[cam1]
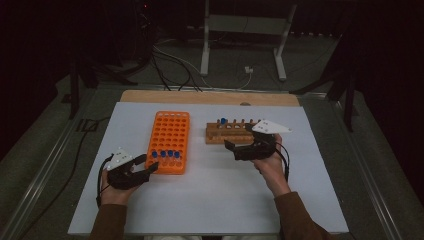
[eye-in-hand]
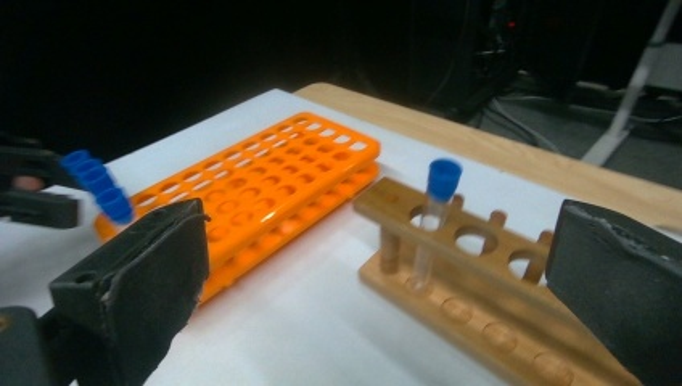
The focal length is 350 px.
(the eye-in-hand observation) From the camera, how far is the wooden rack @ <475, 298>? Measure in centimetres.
Maybe 24.0 cm.

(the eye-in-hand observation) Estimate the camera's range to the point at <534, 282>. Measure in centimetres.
It's roughly 17.3 cm from the lens.

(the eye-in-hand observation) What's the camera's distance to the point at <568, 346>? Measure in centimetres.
The camera is 20.9 cm from the point at <568, 346>.

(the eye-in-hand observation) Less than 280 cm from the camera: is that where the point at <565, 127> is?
yes

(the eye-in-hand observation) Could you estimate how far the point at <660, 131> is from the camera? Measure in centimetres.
It's roughly 147.8 cm from the lens.

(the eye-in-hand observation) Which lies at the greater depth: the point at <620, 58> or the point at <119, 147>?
The point at <620, 58> is more distant.

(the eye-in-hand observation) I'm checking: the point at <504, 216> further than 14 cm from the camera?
yes

